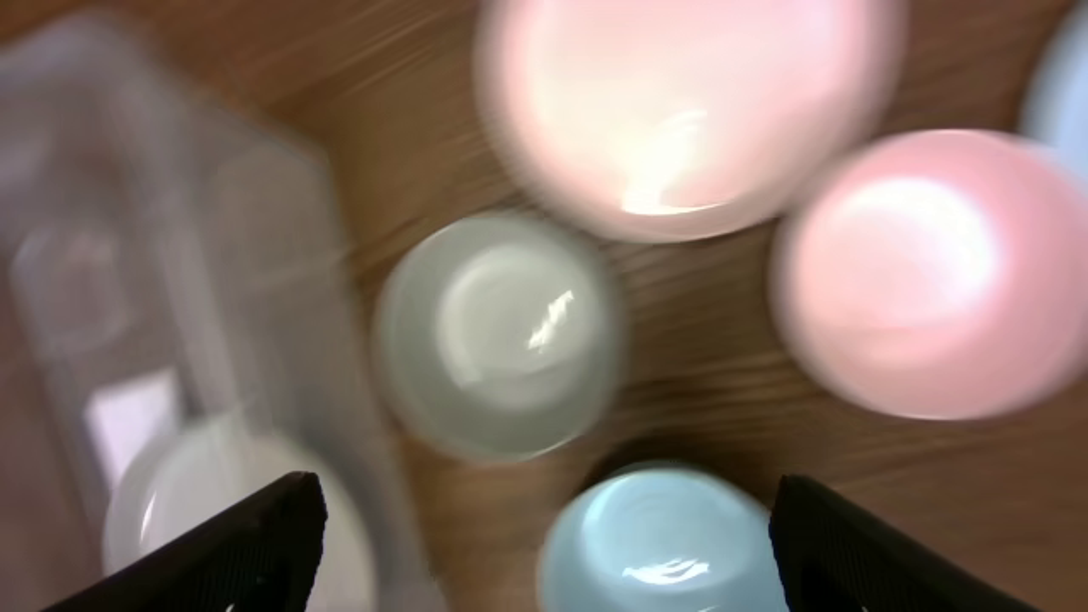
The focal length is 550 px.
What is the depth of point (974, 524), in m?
0.27
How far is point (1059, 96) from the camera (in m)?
0.25
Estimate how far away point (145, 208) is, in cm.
35.8
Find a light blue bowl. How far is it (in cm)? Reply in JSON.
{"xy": [658, 541], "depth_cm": 30.2}
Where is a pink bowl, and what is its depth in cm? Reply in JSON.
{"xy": [930, 298], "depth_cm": 26.2}
